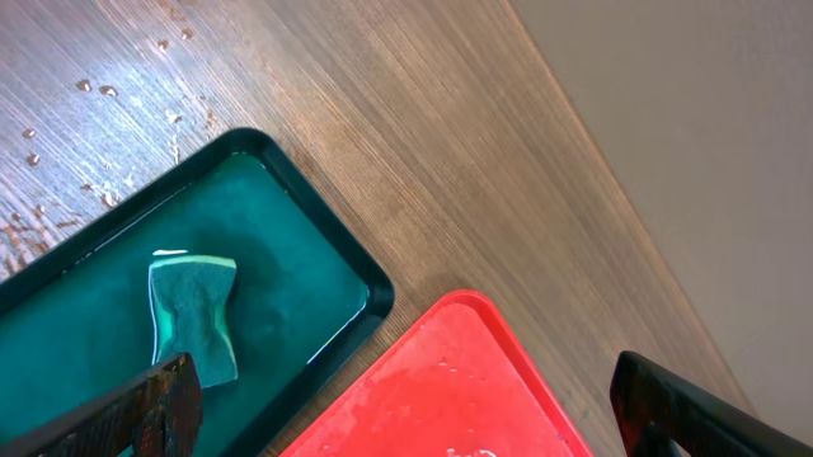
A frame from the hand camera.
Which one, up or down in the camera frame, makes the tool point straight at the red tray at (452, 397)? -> Go down to aim at the red tray at (452, 397).
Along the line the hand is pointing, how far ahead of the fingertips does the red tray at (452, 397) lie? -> Estimated 21.5 centimetres.
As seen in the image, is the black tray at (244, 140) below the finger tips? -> No.
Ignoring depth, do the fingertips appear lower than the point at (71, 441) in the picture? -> No.
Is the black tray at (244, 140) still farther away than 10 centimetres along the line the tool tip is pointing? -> yes
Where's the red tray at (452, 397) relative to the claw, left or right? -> Pretty sure it's right.
